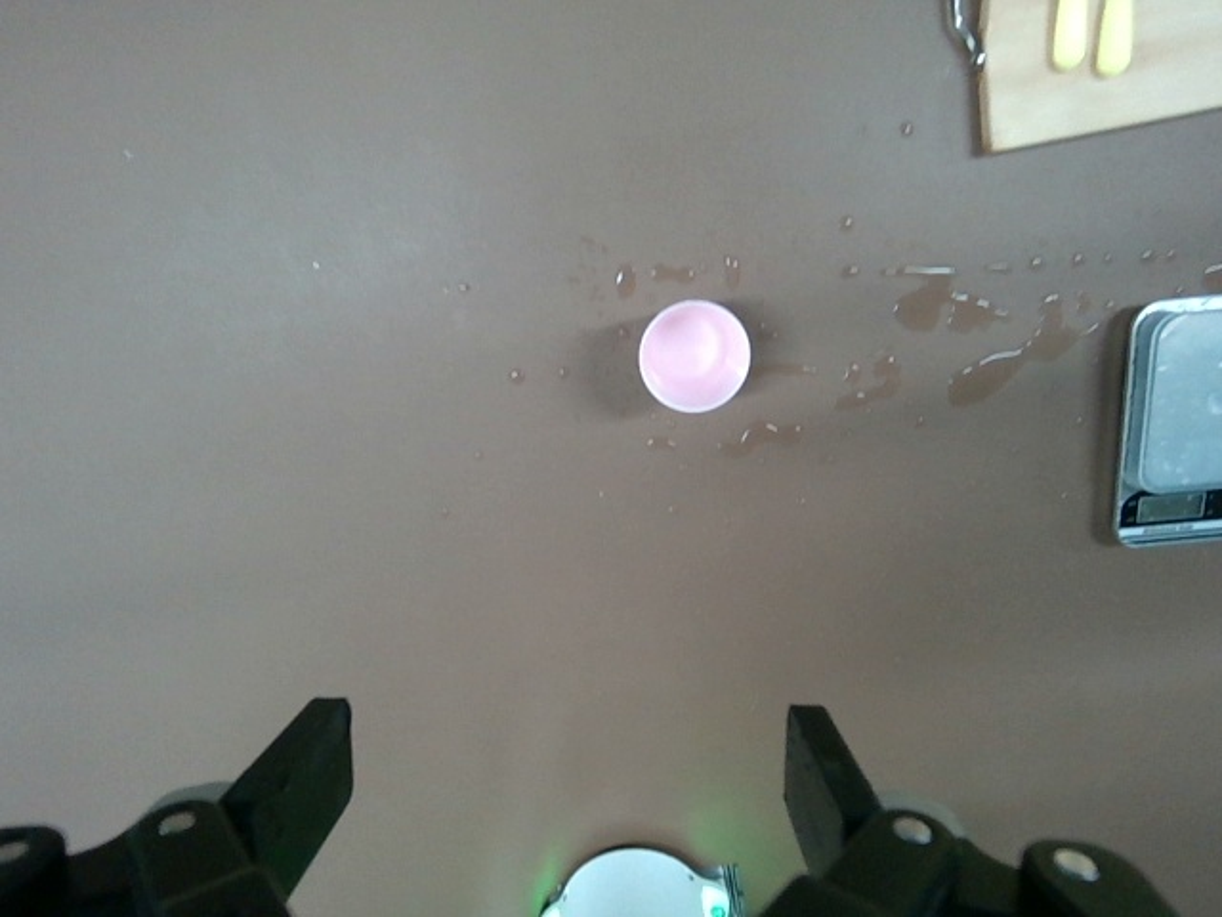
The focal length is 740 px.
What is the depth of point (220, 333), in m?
0.591
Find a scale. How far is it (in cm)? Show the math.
Pixel: (1169, 478)
Edge pixels: (1167, 300), (1167, 543)
Span in pixels = 543 - 300 = 243 px
Real span ≈ 20.4 cm
Depth = focal length · real span / span in pixels = 740 · 20.4 / 243 = 62.1 cm
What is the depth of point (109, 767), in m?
0.703
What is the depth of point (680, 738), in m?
0.698
